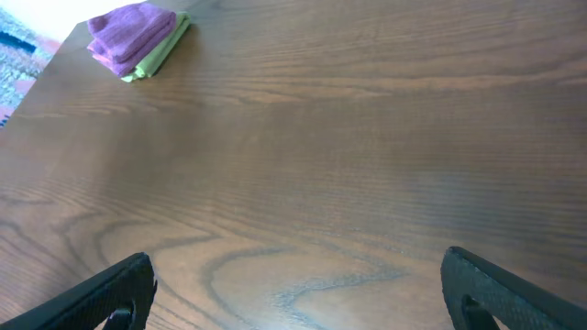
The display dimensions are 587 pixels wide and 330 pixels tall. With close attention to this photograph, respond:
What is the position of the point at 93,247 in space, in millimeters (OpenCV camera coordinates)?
(-275, 116, 409)

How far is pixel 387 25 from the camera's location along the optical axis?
365mm

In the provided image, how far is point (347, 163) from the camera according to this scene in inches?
11.96

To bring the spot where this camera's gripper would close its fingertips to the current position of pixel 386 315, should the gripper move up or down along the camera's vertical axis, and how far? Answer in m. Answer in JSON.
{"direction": "down", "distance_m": 0.084}

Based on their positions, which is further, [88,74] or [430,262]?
[88,74]

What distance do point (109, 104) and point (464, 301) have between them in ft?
2.13

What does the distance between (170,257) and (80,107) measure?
1.543 ft

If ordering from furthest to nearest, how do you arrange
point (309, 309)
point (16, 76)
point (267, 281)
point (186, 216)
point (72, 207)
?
point (16, 76), point (72, 207), point (186, 216), point (267, 281), point (309, 309)

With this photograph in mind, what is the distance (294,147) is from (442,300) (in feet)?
0.66

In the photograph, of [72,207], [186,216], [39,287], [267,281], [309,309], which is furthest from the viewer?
[72,207]

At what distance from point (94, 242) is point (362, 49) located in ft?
1.46

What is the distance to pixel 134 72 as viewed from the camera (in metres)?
0.54

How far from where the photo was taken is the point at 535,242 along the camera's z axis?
0.21 m

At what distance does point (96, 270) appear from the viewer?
38.6cm

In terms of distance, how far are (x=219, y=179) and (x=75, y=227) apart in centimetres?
26.2

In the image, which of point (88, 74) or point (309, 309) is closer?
point (309, 309)

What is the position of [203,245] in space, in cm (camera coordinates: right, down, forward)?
(-9.8, 9.1, 33.3)

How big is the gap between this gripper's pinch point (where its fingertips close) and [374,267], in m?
0.18

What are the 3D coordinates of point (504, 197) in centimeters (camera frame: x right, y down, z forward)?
(16.9, 2.7, 23.3)

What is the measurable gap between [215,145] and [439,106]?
0.27m

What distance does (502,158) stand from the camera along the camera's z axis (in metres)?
0.24

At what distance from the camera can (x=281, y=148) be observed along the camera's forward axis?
0.35m

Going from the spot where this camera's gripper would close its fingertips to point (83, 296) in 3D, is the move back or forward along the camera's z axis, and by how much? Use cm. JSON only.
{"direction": "back", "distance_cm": 2.5}

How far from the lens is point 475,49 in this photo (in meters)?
0.30

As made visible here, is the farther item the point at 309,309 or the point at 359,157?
the point at 359,157

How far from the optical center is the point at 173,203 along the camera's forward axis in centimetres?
38.2

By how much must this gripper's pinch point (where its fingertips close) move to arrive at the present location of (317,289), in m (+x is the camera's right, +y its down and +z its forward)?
(0.024, 0.075, 0.166)
